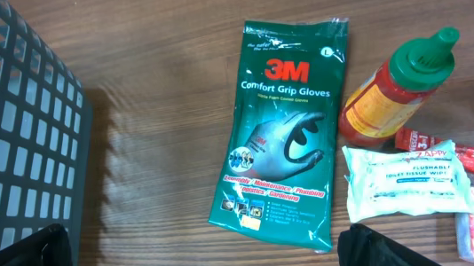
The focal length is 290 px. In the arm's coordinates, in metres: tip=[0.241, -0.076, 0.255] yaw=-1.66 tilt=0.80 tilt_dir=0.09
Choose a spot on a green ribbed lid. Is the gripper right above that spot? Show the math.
Green ribbed lid: pixel (422, 61)
Going straight down, the gripper lands at: (248, 237)
Offset right in the image ~ 0.141 m
Offset up in the image ~ 0.123 m
Image right, in the arm's axes = (cos(yaw), sin(yaw)) = (cos(-1.66), sin(-1.66)) = (-0.089, -0.996)
Image up, in the arm's axes = (-sin(yaw), cos(yaw)) = (0.996, -0.089)
Move = offset right * image right + offset up * image up = 0.141 * (-0.089, -0.996) + 0.123 * (0.996, -0.089) = (0.110, -0.151) m
Target = tip + move = (0.241, -0.076) + (0.110, -0.151) = (0.351, -0.227) m
Distance to move = sqrt(0.110**2 + (-0.151)**2) = 0.187 m
Lined up (within 0.02 m)? 0.187 >= 0.02, so no
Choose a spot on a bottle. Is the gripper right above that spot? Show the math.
Bottle: pixel (381, 105)
Going straight down, the gripper lands at: (248, 237)
Offset right in the image ~ 0.129 m
Offset up in the image ~ 0.114 m
Image right, in the arm's axes = (cos(yaw), sin(yaw)) = (cos(-1.66), sin(-1.66)) = (-0.089, -0.996)
Image up, in the arm's axes = (-sin(yaw), cos(yaw)) = (0.996, -0.089)
Move = offset right * image right + offset up * image up = 0.129 * (-0.089, -0.996) + 0.114 * (0.996, -0.089) = (0.102, -0.139) m
Target = tip + move = (0.241, -0.076) + (0.102, -0.139) = (0.343, -0.215) m
Distance to move = sqrt(0.102**2 + (-0.139)**2) = 0.172 m
Lined up (within 0.02 m)? 0.172 >= 0.02, so no
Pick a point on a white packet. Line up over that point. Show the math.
White packet: pixel (414, 183)
Going straight down, the gripper lands at: (248, 237)
Offset right in the image ~ 0.176 m
Offset up in the image ~ 0.053 m
Image right, in the arm's axes = (cos(yaw), sin(yaw)) = (cos(-1.66), sin(-1.66)) = (-0.089, -0.996)
Image up, in the arm's axes = (-sin(yaw), cos(yaw)) = (0.996, -0.089)
Move = offset right * image right + offset up * image up = 0.176 * (-0.089, -0.996) + 0.053 * (0.996, -0.089) = (0.037, -0.180) m
Target = tip + move = (0.241, -0.076) + (0.037, -0.180) = (0.278, -0.256) m
Distance to move = sqrt(0.037**2 + (-0.180)**2) = 0.184 m
Lined up before the move (within 0.02 m)? 0.184 >= 0.02, so no
